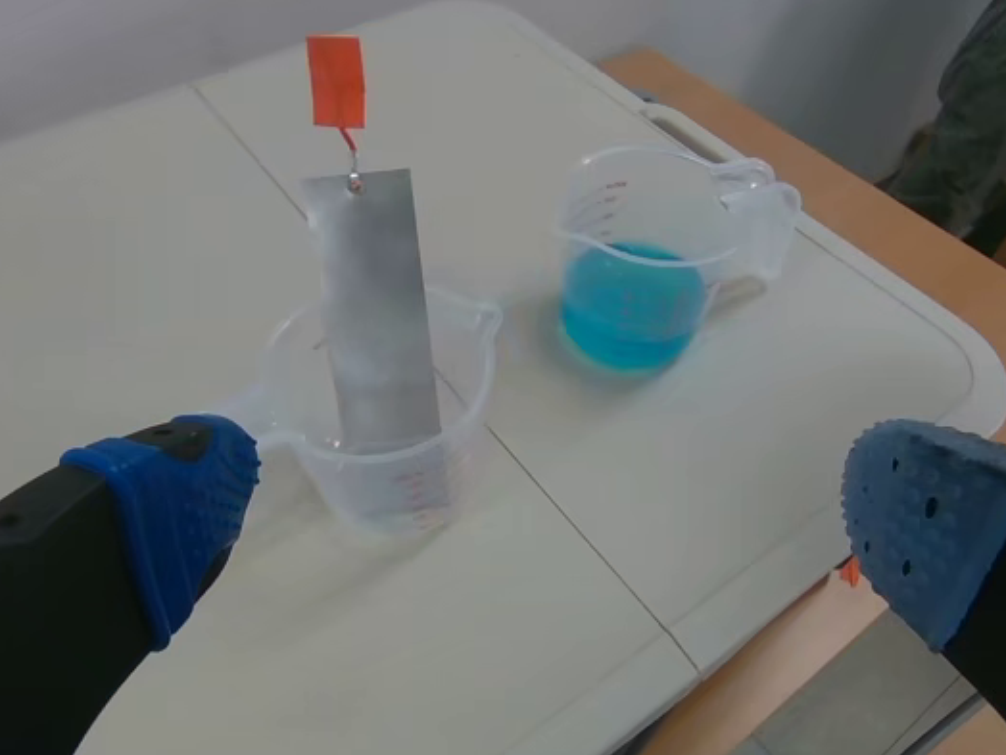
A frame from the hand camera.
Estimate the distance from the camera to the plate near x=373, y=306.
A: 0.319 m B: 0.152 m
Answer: A
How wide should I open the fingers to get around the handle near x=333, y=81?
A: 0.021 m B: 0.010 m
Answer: A
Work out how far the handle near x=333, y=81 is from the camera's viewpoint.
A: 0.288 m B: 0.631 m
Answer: A
